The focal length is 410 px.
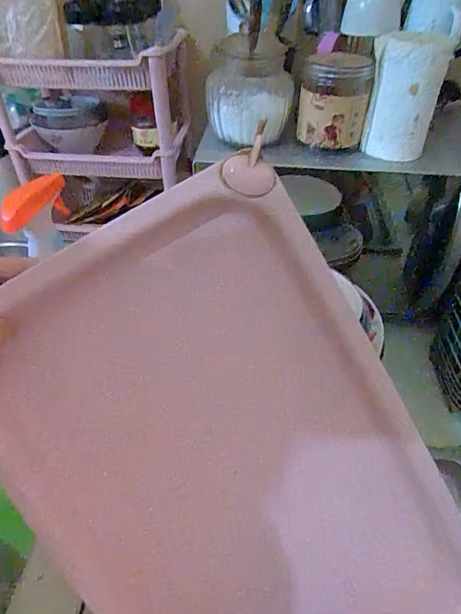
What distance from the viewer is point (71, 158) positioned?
2.327 feet

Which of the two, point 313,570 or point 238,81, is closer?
point 313,570

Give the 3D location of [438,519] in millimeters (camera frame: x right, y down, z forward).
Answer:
(176, 180, 348)

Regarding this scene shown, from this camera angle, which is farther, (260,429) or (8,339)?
(260,429)

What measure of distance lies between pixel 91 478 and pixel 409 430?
0.864 feet

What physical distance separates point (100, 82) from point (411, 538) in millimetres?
705

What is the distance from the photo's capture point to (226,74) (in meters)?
0.507

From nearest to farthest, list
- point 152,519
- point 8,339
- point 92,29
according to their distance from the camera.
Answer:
point 8,339 → point 152,519 → point 92,29

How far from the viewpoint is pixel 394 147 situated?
20.39 inches

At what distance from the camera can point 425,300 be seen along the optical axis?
0.644 m

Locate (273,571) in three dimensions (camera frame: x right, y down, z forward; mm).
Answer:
(39, 239, 372)

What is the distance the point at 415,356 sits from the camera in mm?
662

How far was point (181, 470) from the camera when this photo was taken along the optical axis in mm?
353

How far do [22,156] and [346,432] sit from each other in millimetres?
687

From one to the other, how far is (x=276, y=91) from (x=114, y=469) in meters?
0.474

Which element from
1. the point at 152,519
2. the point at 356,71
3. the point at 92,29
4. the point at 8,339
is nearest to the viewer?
the point at 8,339

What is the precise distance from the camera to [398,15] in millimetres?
549

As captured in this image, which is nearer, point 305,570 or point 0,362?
point 0,362

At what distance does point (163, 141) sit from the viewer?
0.747m

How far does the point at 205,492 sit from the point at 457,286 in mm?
464

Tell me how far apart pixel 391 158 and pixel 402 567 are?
453mm

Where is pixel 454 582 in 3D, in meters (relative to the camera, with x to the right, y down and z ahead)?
(0.189, 0.232, 0.346)

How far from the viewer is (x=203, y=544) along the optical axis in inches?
14.16
